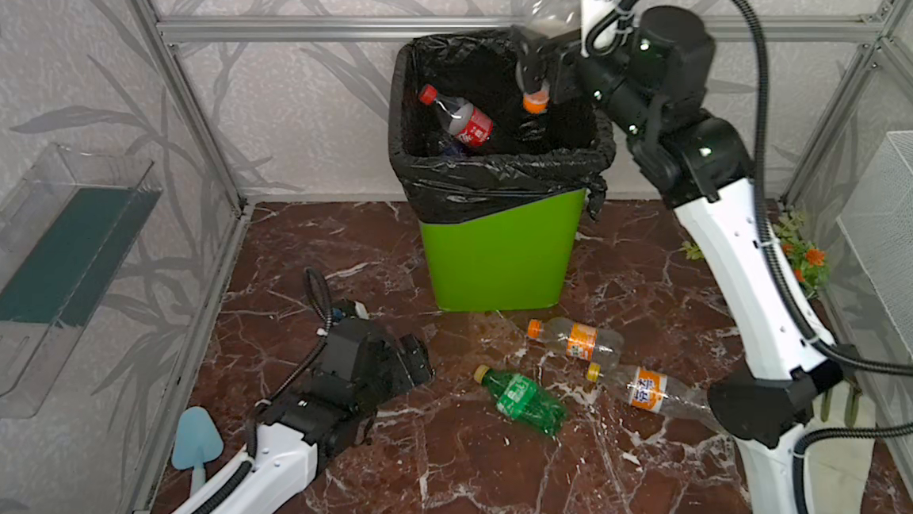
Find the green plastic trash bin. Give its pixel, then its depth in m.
(517, 258), 0.957 m
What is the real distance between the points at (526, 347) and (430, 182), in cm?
38.1
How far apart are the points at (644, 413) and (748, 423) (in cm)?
36.7
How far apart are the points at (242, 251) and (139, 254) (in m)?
0.22
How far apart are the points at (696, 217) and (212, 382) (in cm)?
82.3
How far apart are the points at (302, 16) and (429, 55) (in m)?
0.23
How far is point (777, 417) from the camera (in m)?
0.53
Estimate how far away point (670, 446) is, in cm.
90.1
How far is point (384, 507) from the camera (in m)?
0.84
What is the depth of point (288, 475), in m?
0.55
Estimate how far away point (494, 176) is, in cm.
75.3
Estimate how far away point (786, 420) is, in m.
0.52
